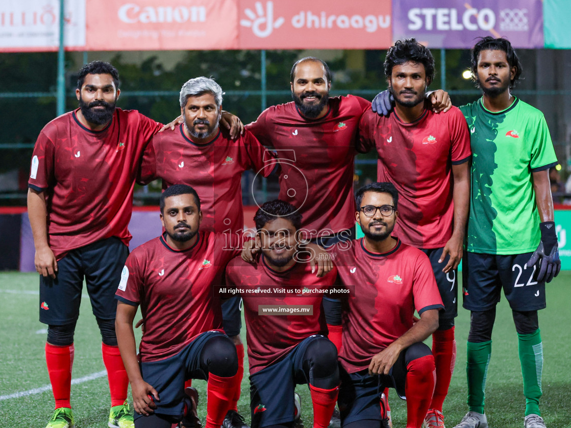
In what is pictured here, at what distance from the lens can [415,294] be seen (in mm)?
3438

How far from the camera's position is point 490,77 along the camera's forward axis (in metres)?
3.71

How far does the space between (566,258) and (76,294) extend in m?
9.06

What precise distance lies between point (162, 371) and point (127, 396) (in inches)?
46.7

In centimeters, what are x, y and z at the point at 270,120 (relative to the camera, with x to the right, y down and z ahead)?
(-9, -54, 403)

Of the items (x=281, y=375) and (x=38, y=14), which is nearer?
(x=281, y=375)

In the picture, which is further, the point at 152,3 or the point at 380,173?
the point at 152,3

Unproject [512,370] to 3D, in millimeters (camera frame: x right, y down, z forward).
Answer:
(1672, 1150, 5079)

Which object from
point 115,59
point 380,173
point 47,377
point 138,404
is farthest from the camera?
point 115,59

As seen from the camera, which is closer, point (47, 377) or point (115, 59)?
point (47, 377)

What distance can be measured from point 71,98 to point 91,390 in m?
16.4

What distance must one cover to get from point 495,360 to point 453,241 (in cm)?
212

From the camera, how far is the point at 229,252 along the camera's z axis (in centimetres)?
363

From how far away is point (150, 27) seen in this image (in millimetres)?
12619

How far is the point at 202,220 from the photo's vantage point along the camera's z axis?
3853 millimetres

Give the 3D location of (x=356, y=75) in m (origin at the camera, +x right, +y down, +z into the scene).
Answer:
(1.86, -3.63, 18.24)

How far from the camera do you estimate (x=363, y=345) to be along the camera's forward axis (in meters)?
3.51

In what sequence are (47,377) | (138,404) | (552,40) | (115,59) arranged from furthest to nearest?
1. (115,59)
2. (552,40)
3. (47,377)
4. (138,404)

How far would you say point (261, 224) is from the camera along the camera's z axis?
11.4 ft

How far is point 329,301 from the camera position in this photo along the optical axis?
3728 millimetres

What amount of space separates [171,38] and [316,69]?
9472 mm

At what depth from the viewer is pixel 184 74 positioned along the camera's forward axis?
18.4 meters

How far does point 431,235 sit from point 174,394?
1580 millimetres
